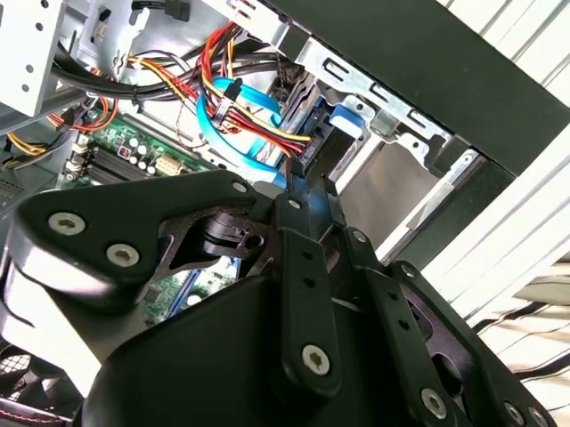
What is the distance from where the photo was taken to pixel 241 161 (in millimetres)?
175

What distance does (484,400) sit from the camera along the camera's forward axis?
0.268ft

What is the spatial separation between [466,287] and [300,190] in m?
0.378

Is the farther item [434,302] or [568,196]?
[568,196]

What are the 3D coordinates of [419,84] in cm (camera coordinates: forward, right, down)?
(15.0, 5.8, -5.5)

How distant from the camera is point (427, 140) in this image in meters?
0.176

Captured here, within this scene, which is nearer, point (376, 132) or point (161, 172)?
point (376, 132)

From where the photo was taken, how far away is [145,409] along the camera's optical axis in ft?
0.169

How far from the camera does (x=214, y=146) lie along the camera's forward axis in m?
0.175

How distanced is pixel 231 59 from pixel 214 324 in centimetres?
20.7

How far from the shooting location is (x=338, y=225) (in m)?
0.130

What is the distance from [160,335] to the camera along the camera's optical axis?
63mm

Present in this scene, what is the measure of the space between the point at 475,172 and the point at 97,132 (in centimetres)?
31.1

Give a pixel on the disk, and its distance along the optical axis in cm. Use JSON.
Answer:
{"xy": [313, 154], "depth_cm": 18.8}

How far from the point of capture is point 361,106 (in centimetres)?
17.1

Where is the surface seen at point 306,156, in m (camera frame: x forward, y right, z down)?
(0.189, 0.012, -0.030)

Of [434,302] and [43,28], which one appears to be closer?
[434,302]

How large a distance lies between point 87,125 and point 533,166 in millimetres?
425
